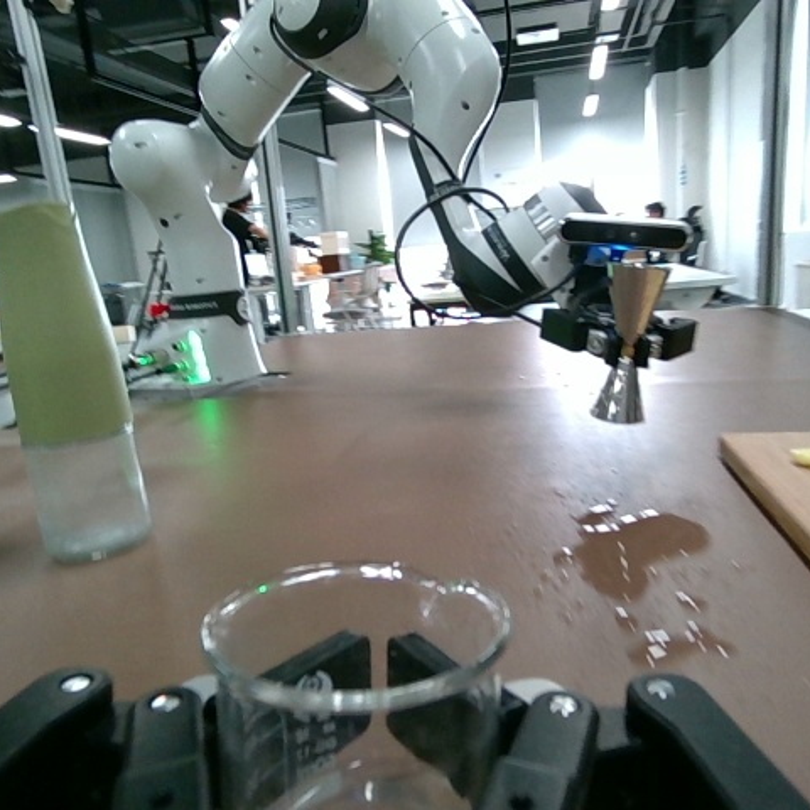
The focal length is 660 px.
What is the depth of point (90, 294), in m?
0.430
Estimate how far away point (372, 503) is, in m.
0.507
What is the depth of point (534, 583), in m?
0.368
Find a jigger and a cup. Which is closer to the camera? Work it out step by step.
Jigger: at (637, 282), depth ≈ 47.8 cm
Cup: at (307, 712), depth ≈ 10.5 cm
Comparison: 10.5 < 47.8
Closer: cup
